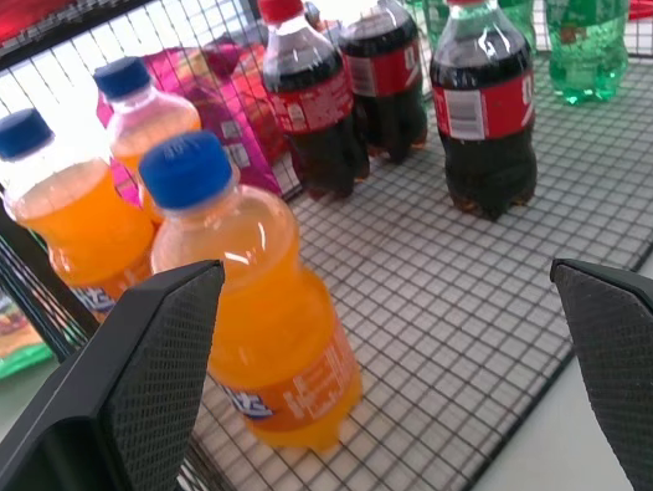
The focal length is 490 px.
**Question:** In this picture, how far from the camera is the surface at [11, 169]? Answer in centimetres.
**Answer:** 25.3 centimetres

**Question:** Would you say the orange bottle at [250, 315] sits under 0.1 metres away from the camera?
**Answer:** nope

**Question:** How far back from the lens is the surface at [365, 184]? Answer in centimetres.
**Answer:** 40.0 centimetres

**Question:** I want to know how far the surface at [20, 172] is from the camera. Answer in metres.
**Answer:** 0.252 metres

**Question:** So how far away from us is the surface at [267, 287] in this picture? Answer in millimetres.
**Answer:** 179 millimetres

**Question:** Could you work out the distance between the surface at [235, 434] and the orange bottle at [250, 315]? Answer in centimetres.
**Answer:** 11.1 centimetres

